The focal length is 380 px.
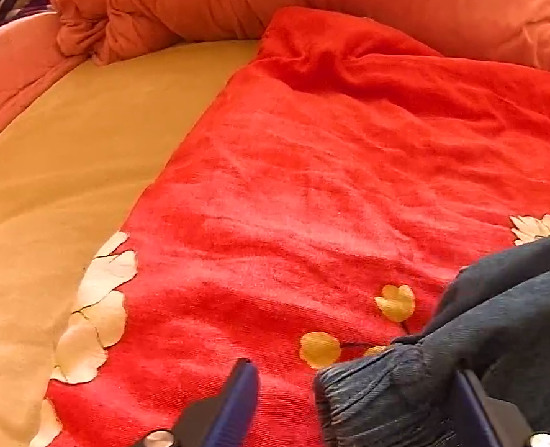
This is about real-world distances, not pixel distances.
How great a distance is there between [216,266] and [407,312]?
0.298 feet

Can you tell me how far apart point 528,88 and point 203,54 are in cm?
40.3

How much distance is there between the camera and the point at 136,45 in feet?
1.618

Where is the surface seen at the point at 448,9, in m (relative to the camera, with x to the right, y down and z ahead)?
(0.184, -0.258, 0.362)

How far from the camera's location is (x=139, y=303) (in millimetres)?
160

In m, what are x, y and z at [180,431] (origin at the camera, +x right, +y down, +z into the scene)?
(-0.025, 0.048, 0.080)

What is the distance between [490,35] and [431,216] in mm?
303

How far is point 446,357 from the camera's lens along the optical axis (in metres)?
0.098

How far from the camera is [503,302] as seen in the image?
10.4 centimetres

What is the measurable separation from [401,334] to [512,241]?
4.32 inches

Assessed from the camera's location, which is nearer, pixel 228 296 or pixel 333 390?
pixel 333 390

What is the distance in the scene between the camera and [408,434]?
0.093 m

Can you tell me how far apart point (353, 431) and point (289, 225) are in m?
0.116

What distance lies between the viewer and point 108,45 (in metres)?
0.493

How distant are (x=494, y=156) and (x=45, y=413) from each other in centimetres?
35.3

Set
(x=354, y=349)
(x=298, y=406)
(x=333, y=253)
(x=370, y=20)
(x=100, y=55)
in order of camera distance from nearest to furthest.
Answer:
(x=298, y=406), (x=354, y=349), (x=333, y=253), (x=370, y=20), (x=100, y=55)

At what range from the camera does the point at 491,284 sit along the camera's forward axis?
11.8cm

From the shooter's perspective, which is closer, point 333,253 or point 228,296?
point 228,296

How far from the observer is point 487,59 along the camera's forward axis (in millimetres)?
373

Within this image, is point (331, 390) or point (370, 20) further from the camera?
point (370, 20)

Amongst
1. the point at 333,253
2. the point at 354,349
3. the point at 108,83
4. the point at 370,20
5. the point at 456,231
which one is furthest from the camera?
the point at 108,83

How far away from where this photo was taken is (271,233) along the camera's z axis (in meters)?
0.191

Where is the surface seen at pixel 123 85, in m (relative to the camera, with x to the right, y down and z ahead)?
(-0.189, -0.170, 0.423)
